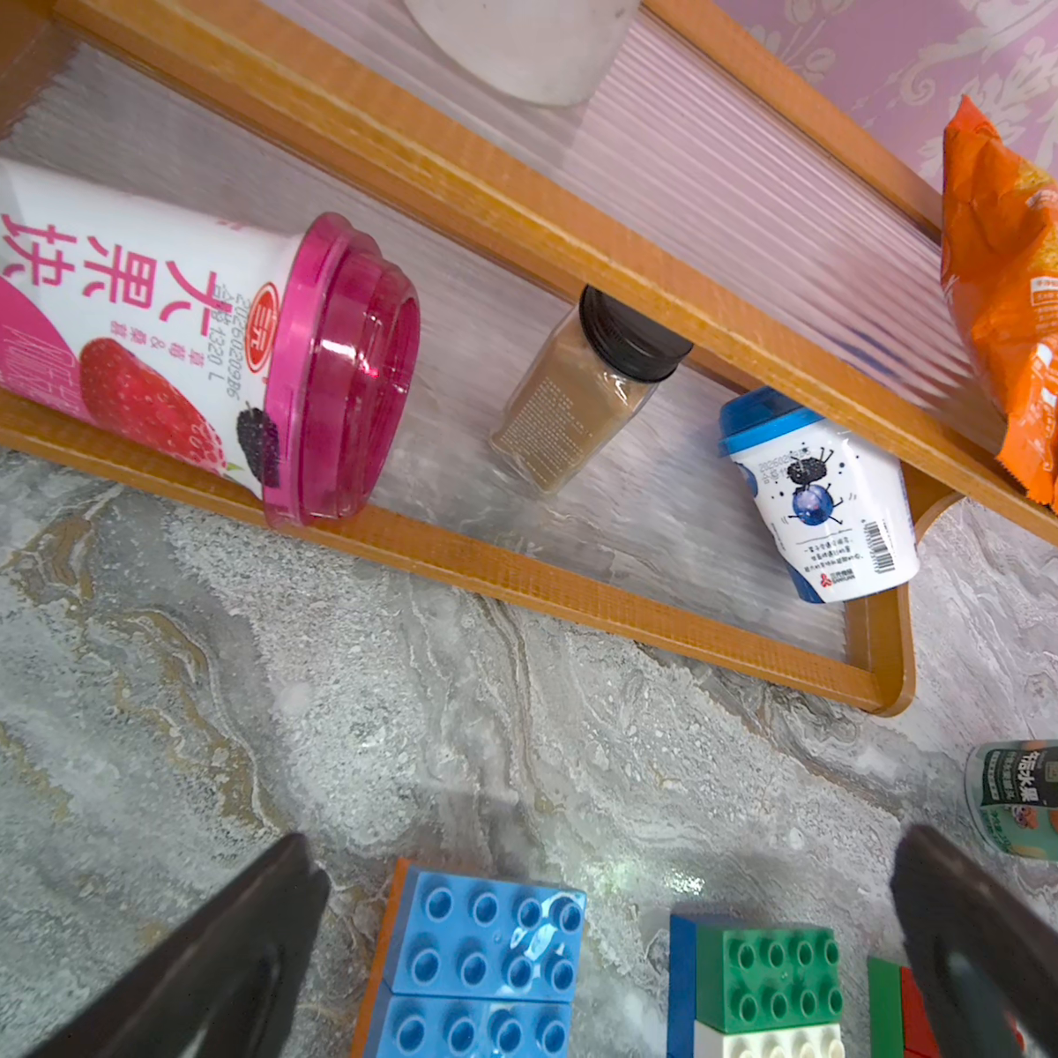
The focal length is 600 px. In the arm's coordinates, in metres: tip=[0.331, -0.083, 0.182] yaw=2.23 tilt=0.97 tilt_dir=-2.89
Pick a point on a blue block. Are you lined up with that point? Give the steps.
Blue block: pixel (484, 938)
Spot straight below the gripper: (390, 814)
Error right in the picture ≈ 0.027 m
Error up in the picture ≈ -0.034 m
Picture right, in the arm's axes = (cos(yaw), sin(yaw)) = (cos(2.23), sin(2.23)) = (-0.612, 0.790)
Picture up, in the arm's axes = (-sin(yaw), cos(yaw)) = (-0.790, -0.612)
Move = error right · picture right + error up · picture up = 0.027 · (-0.612, 0.790) + (-0.034) · (-0.790, -0.612) = (0.010, 0.042) m
Goal = tip + move = (0.331, -0.083) + (0.010, 0.042) = (0.341, -0.041) m
Distance to move = √(0.010² + 0.042²) = 0.043 m
Lined up (within 0.02 m)? 0.043 ≥ 0.02, so no
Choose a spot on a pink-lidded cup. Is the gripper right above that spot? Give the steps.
Pink-lidded cup: pixel (225, 339)
Spot straight below the gripper: (390, 814)
Error right in the picture ≈ -0.079 m
Error up in the picture ≈ 0.120 m
Picture right, in the arm's axes = (cos(yaw), sin(yaw)) = (cos(2.23), sin(2.23)) = (-0.612, 0.790)
Picture up, in the arm's axes = (-sin(yaw), cos(yaw)) = (-0.790, -0.612)
Move = error right · picture right + error up · picture up = -0.079 · (-0.612, 0.790) + 0.120 · (-0.790, -0.612) = (-0.046, -0.136) m
Goal = tip + move = (0.331, -0.083) + (-0.046, -0.136) = (0.285, -0.219) m
Distance to move = √((-0.046)² + (-0.136)²) = 0.144 m
Lined up (within 0.02 m)? 0.144 ≥ 0.02, so no
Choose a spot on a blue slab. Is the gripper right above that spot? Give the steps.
Blue slab: pixel (683, 923)
Spot straight below the gripper: (390, 814)
Error right in the picture ≈ 0.130 m
Error up in the picture ≈ -0.043 m
Picture right, in the arm's axes = (cos(yaw), sin(yaw)) = (cos(2.23), sin(2.23)) = (-0.612, 0.790)
Picture up, in the arm's axes = (-sin(yaw), cos(yaw)) = (-0.790, -0.612)
Move = error right · picture right + error up · picture up = 0.130 · (-0.612, 0.790) + (-0.043) · (-0.790, -0.612) = (-0.046, 0.129) m
Goal = tip + move = (0.331, -0.083) + (-0.046, 0.129) = (0.285, 0.046) m
Distance to move = √((-0.046)² + 0.129²) = 0.137 m
Lined up (within 0.02 m)? 0.137 ≥ 0.02, so no
